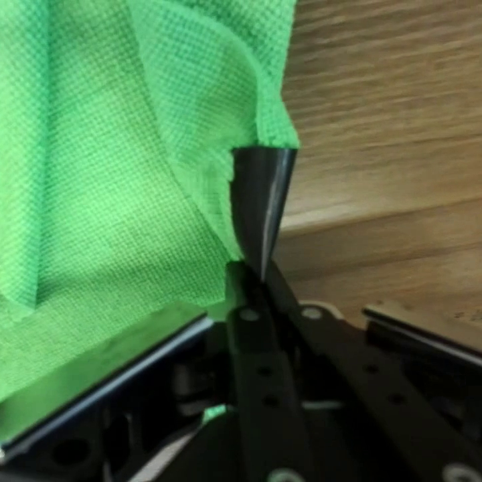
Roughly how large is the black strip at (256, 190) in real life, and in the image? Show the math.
Real size ≈ 3.4 cm
Endpoints: (243, 258), (265, 146)
Apparent size = sqrt((265 - 243)^2 + (258 - 146)^2) = 114 px
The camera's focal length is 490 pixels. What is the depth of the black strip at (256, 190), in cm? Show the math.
Distance = focal length * real size / apparent size = 490 * 3.4 / 114 = 14.6 cm
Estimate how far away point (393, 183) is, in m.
0.187
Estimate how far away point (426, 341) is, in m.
0.114
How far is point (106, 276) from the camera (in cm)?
18.2
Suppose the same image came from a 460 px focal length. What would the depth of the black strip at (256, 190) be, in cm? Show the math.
Distance = focal length * real size / apparent size = 460 * 3.4 / 114 = 13.7 cm
